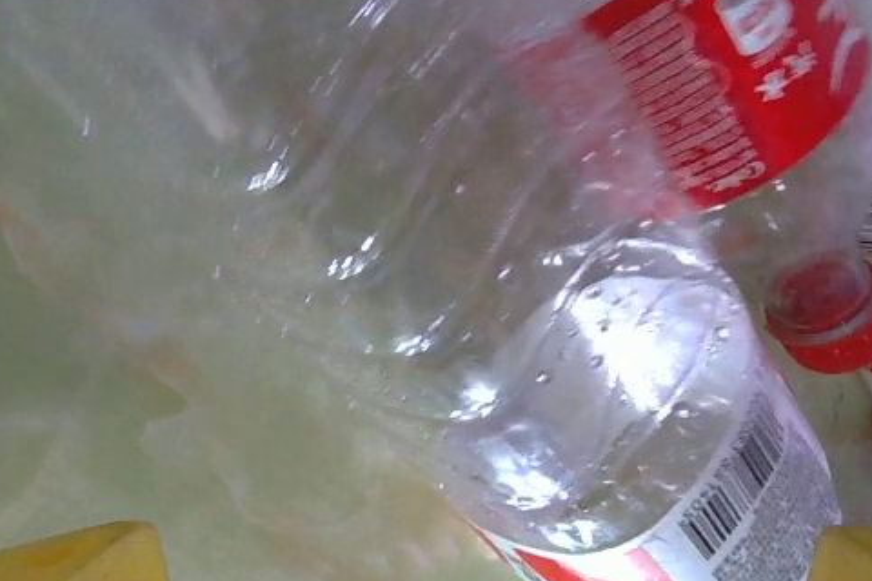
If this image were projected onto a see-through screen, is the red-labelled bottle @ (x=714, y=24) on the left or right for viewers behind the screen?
Left
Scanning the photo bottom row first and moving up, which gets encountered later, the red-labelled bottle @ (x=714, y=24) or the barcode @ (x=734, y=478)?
The red-labelled bottle
